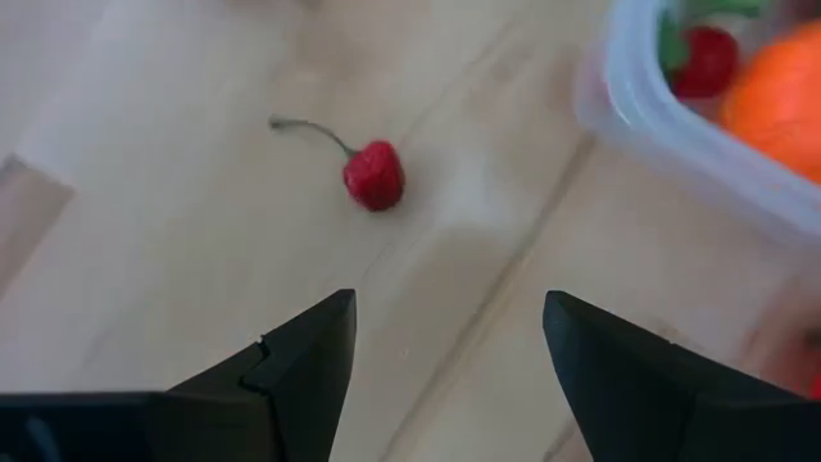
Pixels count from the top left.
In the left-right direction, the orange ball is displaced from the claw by 101 mm to the right.
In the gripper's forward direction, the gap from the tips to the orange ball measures 39 mm.
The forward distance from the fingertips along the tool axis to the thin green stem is 55 mm.
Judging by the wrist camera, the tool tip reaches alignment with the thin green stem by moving up.
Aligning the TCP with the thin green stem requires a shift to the left.
